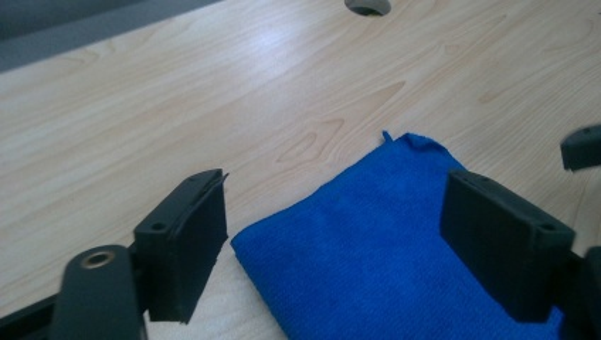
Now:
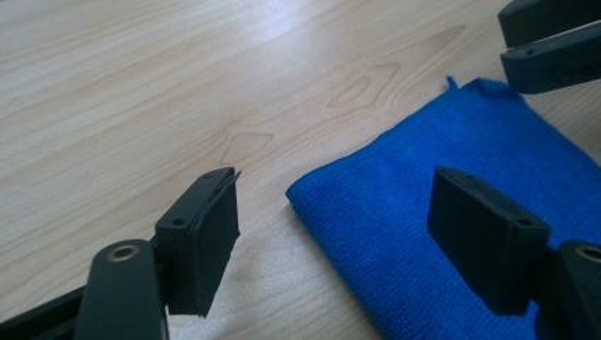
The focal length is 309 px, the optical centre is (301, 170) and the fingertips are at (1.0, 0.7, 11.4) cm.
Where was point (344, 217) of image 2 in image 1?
[275, 264]
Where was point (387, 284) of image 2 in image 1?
[307, 323]
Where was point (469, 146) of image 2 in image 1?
[397, 194]
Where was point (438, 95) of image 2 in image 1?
[375, 148]
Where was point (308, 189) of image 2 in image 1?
[247, 240]
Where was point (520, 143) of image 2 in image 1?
[443, 190]
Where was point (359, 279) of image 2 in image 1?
[286, 320]
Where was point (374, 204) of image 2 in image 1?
[306, 251]
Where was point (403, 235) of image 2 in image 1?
[330, 278]
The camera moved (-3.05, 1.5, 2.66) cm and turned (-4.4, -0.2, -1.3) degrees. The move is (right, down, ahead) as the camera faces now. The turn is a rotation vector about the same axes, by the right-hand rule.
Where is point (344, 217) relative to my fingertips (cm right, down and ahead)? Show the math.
Same point in image 1: (275, 264)
Lens distortion: small
Corrected for the turn = (275, 264) rotated by (4.4, 0.2, 1.3) degrees = (275, 238)
Parallax in x = 275 − 344 = -69 px
Pixels from centre = 275 − 301 = -26 px
Depth = (focal length × move right − pixels from centre × move ahead) / parallax = (309 × (-3.05) − (-26) × 2.66) / (-69) = (-942.45 − (-69.16)) / (-69) = -873.29 / (-69) = 12.7 cm
Right of the camera = (x − centre x) × depth / focal length = (344 − 301) × 12.7 / 309 = 1.8 cm
Down from the camera = (y − centre y) × depth / focal length = (217 − 170) × 12.7 / 309 = 1.9 cm
Offset = (right, down, depth) − fingertips = (1.8, 1.9, 12.7) − (1.0, 0.7, 11.4) = (0.8, 1.2, 1.3) cm
Between the fingers? maybe
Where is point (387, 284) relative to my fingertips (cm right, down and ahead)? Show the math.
Same point in image 1: (307, 323)
Lens distortion: small
Corrected for the turn = (307, 323) rotated by (4.4, 0.2, 1.3) degrees = (305, 295)
Parallax in x = 305 − 387 = -82 px
Pixels from centre = 305 − 301 = 4 px
Depth = (focal length × move right − pixels from centre × move ahead) / parallax = (309 × (-3.05) − 4 × 2.66) / (-82) = (-942.45 − 10.64) / (-82) = -953.09 / (-82) = 11.6 cm
Right of the camera = (x − centre x) × depth / focal length = (387 − 301) × 11.6 / 309 = 3.2 cm
Down from the camera = (y − centre y) × depth / focal length = (284 − 170) × 11.6 / 309 = 4.3 cm
Offset = (right, down, depth) − fingertips = (3.2, 4.3, 11.6) − (1.0, 0.7, 11.4) = (2.2, 3.6, 0.2) cm
Between the fingers? no
